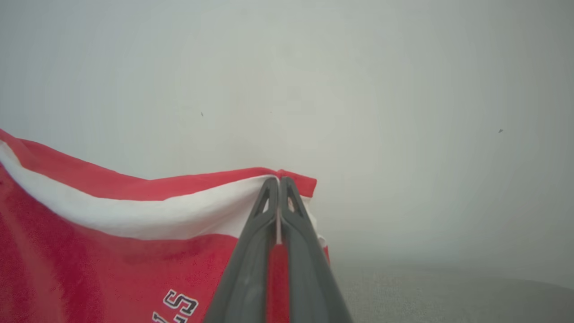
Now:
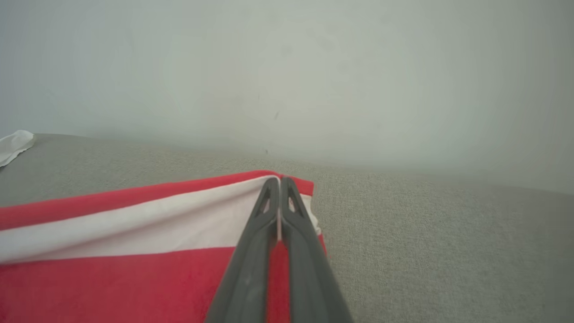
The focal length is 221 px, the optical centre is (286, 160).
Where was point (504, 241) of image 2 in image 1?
out of view
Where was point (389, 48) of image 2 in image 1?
[366, 170]
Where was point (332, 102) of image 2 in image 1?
[330, 207]
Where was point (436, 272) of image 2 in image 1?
out of view
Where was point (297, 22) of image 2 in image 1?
[302, 155]
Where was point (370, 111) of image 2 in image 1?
[360, 214]
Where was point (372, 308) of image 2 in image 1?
out of view
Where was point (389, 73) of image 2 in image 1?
[369, 187]
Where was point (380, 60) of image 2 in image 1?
[361, 178]
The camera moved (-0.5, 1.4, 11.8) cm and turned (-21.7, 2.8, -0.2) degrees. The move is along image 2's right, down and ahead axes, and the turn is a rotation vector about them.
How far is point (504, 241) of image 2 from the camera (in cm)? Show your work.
Same point in image 1: out of view, so can't triangulate
Estimated depth ≈ 22.4 cm
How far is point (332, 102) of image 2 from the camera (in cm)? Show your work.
Same point in image 1: (330, 207)
Lens distortion: small
Corrected for the turn = (330, 207) rotated by (21.7, -2.8, 0.2) degrees = (318, 122)
Parallax in y = 122 - 102 = 20 px
Pixels from centre = 122 - 160 = -38 px
Depth = (focal length × move down - pixels from centre × move ahead) / parallax = (221 × 1.4 - (-38) × 11.8) / 20 = (309.4 - (-448.4)) / 20 = 757.8 / 20 = 37.9 cm
